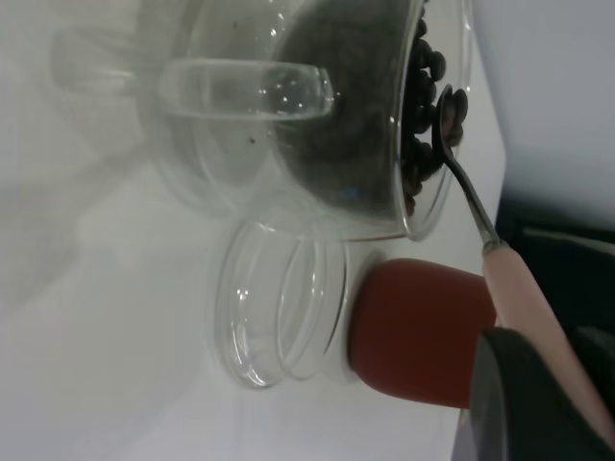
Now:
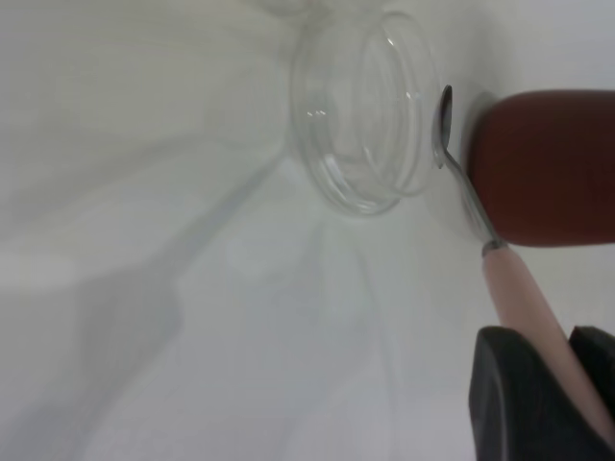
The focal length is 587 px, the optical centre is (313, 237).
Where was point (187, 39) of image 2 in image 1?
[135, 250]
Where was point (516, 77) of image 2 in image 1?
hidden
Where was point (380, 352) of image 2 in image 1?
out of view
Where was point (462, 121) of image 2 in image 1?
[351, 279]
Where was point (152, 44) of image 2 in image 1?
[101, 261]
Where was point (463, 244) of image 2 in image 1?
[335, 391]
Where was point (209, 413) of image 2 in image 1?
out of view
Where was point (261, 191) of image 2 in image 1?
[173, 381]
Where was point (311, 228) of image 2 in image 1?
[211, 406]
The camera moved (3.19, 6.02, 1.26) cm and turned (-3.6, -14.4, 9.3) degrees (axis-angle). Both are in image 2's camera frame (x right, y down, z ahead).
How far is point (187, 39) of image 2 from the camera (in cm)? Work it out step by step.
Same point in image 1: (135, 250)
Lens distortion: small
With the camera's turn undone = (135, 250) rotated by (3.6, 14.4, -9.3) degrees = (288, 229)
Shift in y = 229 − 39 = 190 px
Pixels from centre = 229 − 237 = -8 px
Depth = (focal length × move down − pixels from centre × move ahead) / shift = (587 × 6.02 − (-8) × 1.26) / 190 = (3533.74 − (-10.08)) / 190 = 3543.82 / 190 = 18.7 cm
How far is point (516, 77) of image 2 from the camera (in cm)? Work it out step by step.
Same point in image 1: hidden, so can't triangulate
Estimated depth ≈ 41.1 cm
